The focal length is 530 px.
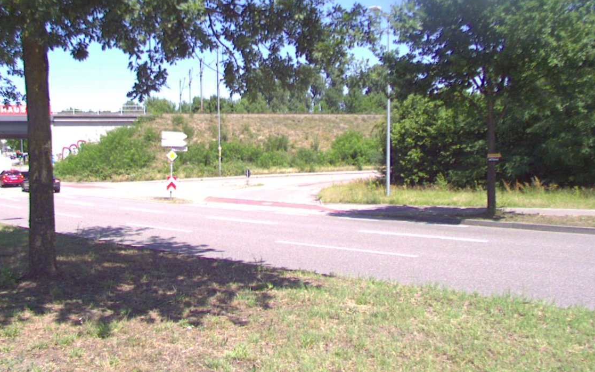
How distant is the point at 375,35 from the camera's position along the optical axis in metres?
4.79

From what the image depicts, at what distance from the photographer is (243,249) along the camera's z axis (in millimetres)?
10456

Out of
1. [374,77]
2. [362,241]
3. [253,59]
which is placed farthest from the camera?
[362,241]

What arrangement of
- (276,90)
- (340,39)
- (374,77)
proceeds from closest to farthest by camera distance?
1. (340,39)
2. (374,77)
3. (276,90)

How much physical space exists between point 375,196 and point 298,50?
19.4 meters

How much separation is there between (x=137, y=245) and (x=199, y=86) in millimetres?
61509

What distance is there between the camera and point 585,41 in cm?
1379

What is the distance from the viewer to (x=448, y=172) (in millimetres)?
28441

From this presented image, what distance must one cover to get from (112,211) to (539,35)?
16.3 m

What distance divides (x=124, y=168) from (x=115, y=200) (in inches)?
793

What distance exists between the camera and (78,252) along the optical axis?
878 centimetres

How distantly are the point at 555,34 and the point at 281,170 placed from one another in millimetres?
38635

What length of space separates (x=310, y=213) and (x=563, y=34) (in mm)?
10310

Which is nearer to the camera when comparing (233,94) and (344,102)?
(233,94)

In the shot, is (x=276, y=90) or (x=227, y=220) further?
(x=227, y=220)

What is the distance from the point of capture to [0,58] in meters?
8.06

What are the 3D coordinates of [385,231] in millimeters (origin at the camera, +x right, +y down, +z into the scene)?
(2251, 1156, 14424)

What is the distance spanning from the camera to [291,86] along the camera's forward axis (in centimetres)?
598

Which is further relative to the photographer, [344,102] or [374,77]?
[344,102]

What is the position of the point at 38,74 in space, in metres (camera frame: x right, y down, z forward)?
(-3.09, -1.29, 5.99)

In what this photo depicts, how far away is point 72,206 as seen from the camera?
79.8ft

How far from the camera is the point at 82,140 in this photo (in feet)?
183

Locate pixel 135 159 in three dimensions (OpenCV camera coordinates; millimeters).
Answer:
(-15244, -2444, 48294)
